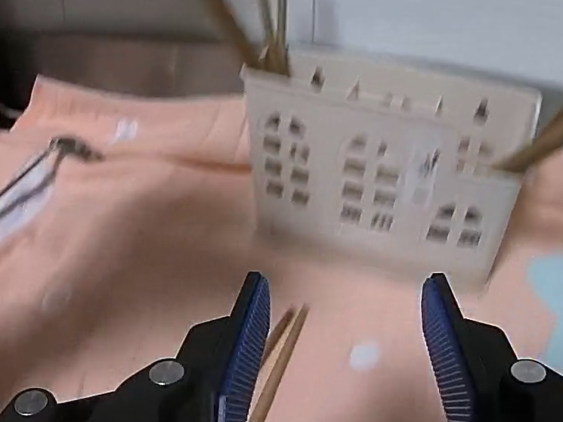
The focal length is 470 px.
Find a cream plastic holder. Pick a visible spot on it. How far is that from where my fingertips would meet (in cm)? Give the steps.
Where the fingertips would meet: at (345, 297), depth ≈ 12.9 cm
Cream plastic holder: at (370, 157), depth ≈ 28.8 cm
Ahead = object depth - fingertip depth = 28.8 - 12.9 = 15.9 cm
Right of the fingertips ≈ 1.7 cm
Down from the fingertips ≈ -4.3 cm
Straight-line distance = √(ahead² + right² + down²) = √(15.9² + 1.7² + (-4.3)²) = 16.6 cm
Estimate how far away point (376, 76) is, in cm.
32.7
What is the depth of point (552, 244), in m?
0.375
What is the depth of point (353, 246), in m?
0.334
